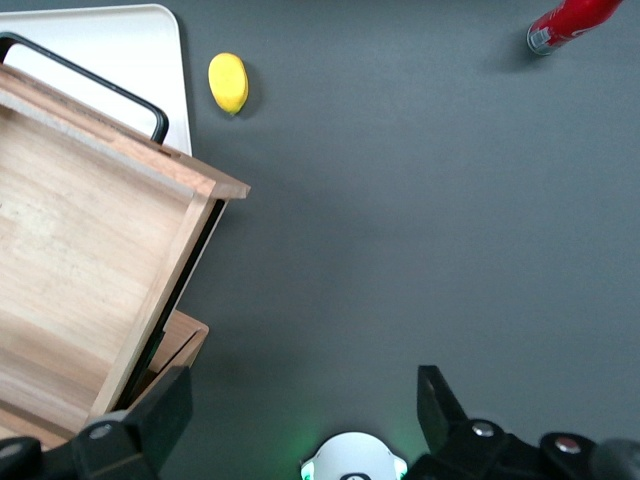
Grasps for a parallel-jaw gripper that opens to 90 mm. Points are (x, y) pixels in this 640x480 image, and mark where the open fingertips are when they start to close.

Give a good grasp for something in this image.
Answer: [[208, 90], [255, 81]]

